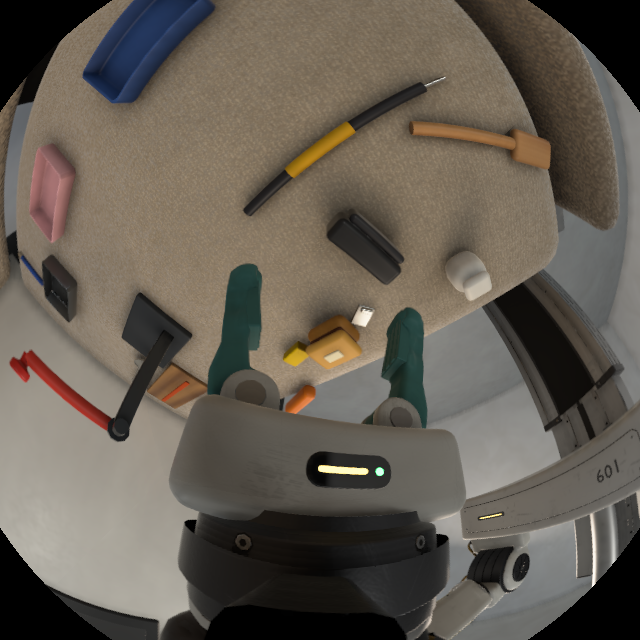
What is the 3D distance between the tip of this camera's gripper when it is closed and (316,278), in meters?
0.108

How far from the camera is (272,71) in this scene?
0.097 m

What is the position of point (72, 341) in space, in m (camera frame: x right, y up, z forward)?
(-0.631, -0.055, 0.338)

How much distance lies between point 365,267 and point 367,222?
0.037 metres

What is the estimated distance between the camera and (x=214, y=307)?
256 millimetres

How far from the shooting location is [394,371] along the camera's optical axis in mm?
98

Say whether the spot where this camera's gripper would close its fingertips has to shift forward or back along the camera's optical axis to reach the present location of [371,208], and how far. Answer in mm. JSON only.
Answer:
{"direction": "forward", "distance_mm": 53}

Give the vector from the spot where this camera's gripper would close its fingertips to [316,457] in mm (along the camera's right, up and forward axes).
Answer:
(-6, -38, -82)

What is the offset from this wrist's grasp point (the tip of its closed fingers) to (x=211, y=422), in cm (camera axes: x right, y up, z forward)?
(-2.7, -3.1, -8.2)

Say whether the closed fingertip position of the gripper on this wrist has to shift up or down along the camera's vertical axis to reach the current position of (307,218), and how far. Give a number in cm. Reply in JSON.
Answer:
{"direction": "up", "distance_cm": 7.7}

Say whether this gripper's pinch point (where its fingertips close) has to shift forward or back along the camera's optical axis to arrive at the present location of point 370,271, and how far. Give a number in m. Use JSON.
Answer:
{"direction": "forward", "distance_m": 0.059}

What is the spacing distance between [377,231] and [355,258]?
0.028 meters

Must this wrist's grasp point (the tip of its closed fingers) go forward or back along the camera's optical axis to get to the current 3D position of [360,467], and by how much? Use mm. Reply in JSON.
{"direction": "back", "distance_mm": 82}

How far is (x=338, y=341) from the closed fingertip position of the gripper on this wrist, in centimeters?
11.2

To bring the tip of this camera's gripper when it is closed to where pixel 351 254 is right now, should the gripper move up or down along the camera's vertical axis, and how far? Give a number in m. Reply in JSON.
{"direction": "up", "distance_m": 0.041}

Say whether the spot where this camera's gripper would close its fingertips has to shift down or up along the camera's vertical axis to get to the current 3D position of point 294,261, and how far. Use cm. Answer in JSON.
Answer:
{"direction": "up", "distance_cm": 4.6}

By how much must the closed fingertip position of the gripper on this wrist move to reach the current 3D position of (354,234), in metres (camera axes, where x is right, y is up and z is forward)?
(0.021, 0.053, 0.040)

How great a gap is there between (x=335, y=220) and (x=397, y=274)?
0.067m

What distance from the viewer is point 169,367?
343 millimetres

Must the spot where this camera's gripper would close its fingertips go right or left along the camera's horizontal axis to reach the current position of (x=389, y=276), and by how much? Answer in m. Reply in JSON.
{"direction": "right", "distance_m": 0.053}
